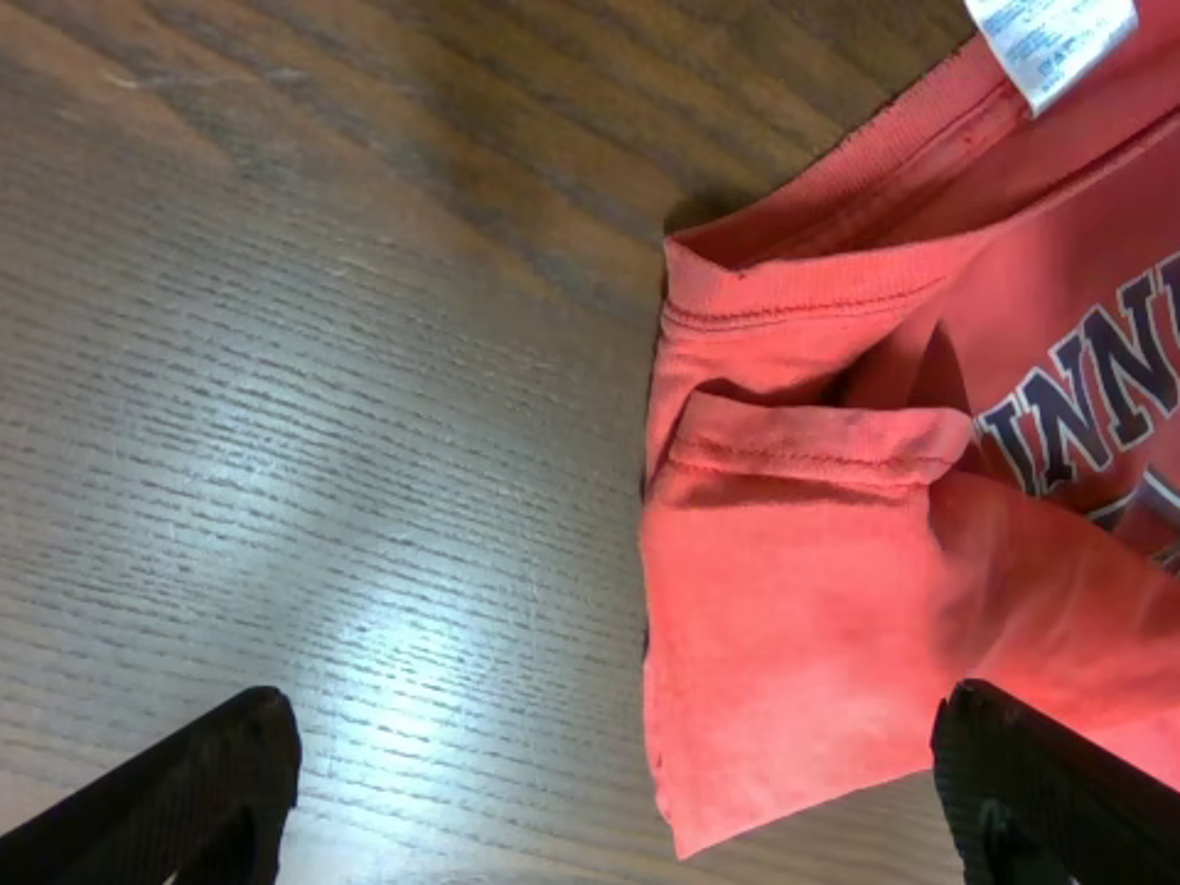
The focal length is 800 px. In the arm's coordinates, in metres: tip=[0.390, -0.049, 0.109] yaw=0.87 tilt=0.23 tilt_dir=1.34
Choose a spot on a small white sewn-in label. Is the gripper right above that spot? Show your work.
Small white sewn-in label: at (1050, 38)
Spot straight below the gripper: (521, 416)
Gap right in the image: about 0.131 m
Gap up in the image: about 0.092 m
Image right, in the arm's axes = (cos(yaw), sin(yaw)) = (cos(0.87), sin(0.87)) = (0.645, 0.764)
Image up, in the arm's axes = (-sin(yaw), cos(yaw)) = (-0.764, 0.645)
Move = gap right * image right + gap up * image up = 0.131 * (0.645, 0.764) + 0.092 * (-0.764, 0.645) = (0.014, 0.159) m
Goal = tip + move = (0.390, -0.049) + (0.014, 0.159) = (0.404, 0.110) m
Distance to move = sqrt(0.014^2 + 0.159^2) = 0.160 m
Lined up (within 0.02 m)? 0.160 >= 0.02, so no
